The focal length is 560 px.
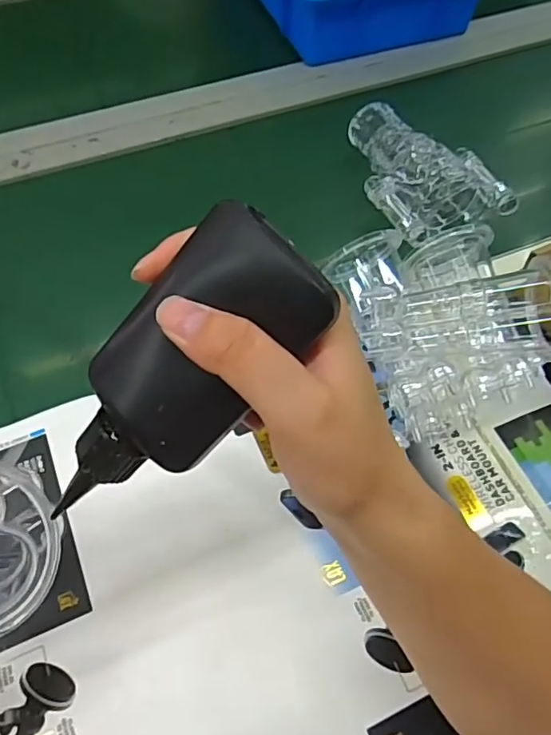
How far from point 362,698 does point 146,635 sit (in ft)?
0.48

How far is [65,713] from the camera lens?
0.35m

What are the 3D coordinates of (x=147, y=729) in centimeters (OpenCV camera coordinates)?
(-8.1, 22.8, 35.3)

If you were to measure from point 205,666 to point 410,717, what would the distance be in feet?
0.45

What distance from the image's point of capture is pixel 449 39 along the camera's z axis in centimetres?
76.3

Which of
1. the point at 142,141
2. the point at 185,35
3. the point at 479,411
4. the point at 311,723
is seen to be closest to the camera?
the point at 311,723

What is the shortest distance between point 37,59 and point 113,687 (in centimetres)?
96.2

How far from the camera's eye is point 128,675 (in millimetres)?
364

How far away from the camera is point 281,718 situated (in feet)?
1.19

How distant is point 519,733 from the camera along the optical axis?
28.8 centimetres

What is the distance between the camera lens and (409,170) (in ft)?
1.87

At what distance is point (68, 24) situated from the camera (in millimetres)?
908

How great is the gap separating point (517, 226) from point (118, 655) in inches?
33.94

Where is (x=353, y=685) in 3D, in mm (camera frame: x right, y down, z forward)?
(51, 207, 365)

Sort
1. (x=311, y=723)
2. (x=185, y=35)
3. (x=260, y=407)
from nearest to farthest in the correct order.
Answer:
(x=260, y=407) → (x=311, y=723) → (x=185, y=35)

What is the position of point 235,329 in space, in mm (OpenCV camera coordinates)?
(-12, -12, 174)

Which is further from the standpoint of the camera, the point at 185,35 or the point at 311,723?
the point at 185,35

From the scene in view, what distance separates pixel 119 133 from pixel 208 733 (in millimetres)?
608

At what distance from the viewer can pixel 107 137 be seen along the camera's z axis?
652 millimetres

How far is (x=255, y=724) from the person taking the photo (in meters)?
0.36

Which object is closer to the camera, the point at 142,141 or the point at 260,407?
the point at 260,407

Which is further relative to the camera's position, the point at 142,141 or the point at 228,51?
the point at 228,51
